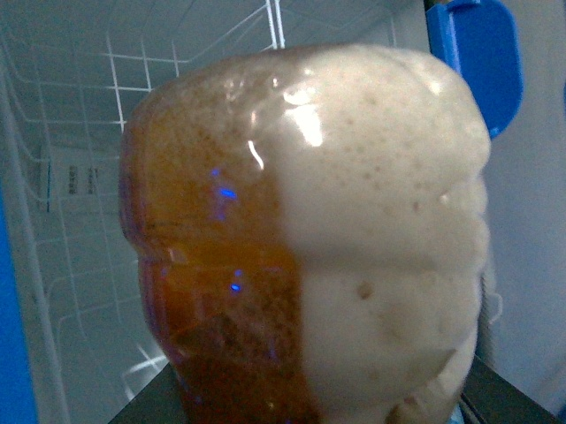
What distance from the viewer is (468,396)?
69 millimetres

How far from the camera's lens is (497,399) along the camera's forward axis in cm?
6.8

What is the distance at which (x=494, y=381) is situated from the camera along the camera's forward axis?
0.073 m

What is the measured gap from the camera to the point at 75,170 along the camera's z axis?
15.82 inches
